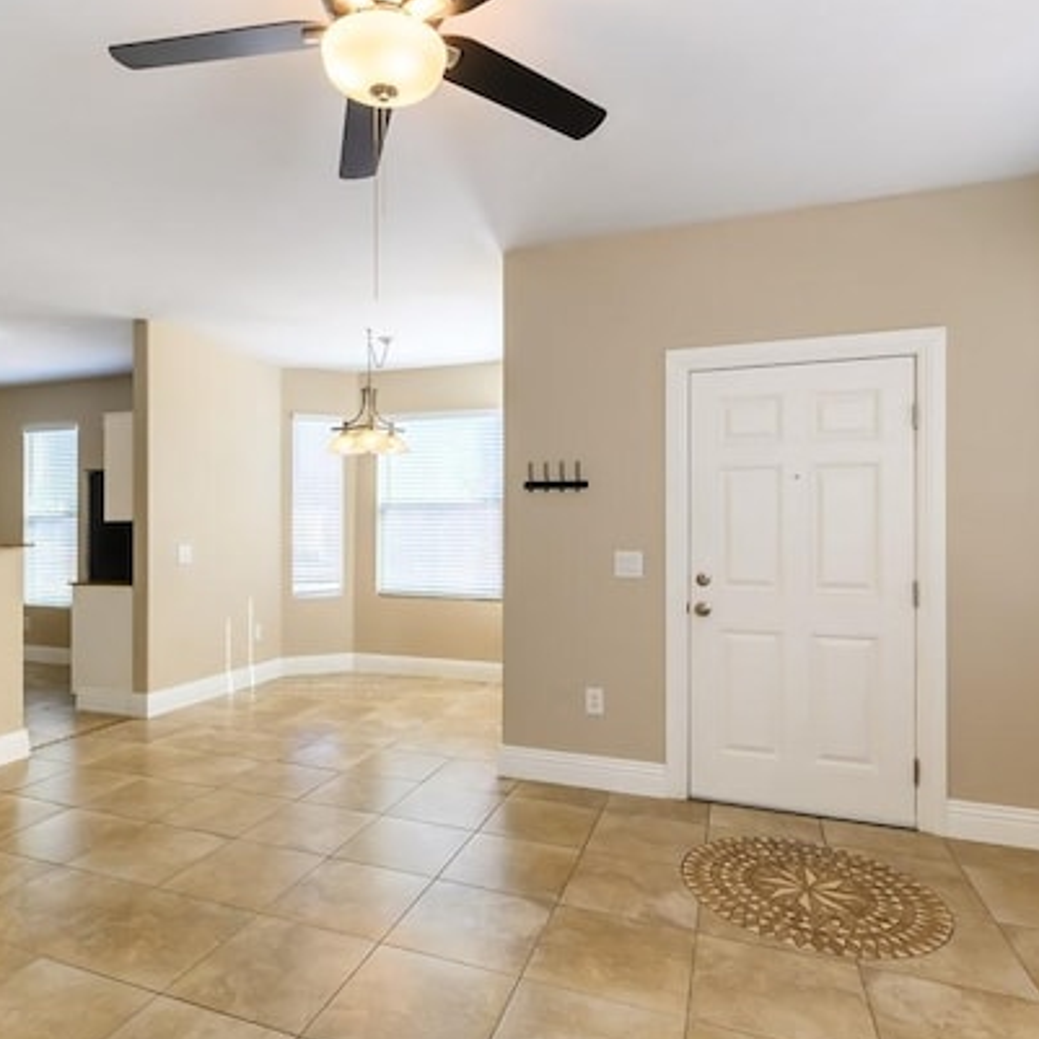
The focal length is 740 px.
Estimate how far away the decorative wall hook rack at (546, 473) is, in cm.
383.8
